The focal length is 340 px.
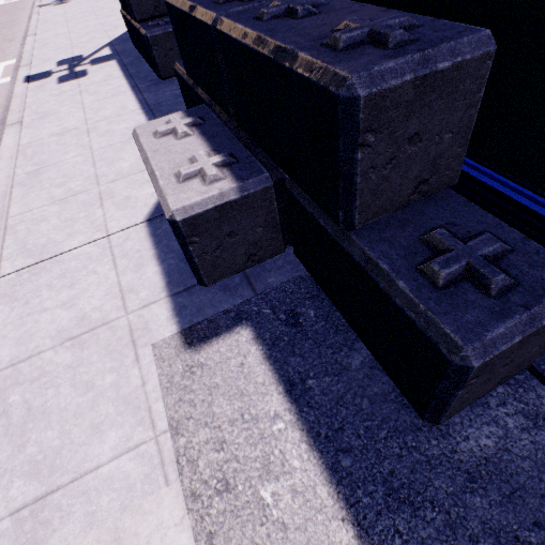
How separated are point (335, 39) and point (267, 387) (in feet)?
8.16

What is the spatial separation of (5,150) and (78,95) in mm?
2467

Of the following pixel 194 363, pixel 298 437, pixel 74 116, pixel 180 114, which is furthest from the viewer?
pixel 74 116

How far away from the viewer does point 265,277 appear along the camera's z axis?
3605 mm

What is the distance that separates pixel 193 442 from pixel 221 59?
10.7 ft

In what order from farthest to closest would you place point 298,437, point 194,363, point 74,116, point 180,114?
1. point 74,116
2. point 180,114
3. point 194,363
4. point 298,437

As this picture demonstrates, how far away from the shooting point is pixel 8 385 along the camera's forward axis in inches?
126

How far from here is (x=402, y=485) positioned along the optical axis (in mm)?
2297

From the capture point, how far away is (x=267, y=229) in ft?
10.6

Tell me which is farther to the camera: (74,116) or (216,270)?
(74,116)

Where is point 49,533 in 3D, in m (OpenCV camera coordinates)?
(-1.54, 1.80, 2.52)

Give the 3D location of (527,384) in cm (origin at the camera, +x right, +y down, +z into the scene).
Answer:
(191, 83, 256)

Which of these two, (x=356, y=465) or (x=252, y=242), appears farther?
(x=252, y=242)

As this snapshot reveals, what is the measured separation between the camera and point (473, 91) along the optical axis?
185 cm

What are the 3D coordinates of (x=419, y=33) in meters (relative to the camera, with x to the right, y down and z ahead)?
(0.81, -1.32, 1.80)

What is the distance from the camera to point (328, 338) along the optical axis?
10.0ft

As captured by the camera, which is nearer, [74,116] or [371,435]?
[371,435]

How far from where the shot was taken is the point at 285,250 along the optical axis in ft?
11.7

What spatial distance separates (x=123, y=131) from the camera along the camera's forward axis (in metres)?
6.21

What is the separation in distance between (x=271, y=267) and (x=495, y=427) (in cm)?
231

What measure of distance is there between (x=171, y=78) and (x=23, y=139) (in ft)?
11.0

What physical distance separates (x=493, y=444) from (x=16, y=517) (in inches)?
133

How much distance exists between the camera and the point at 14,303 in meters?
3.76
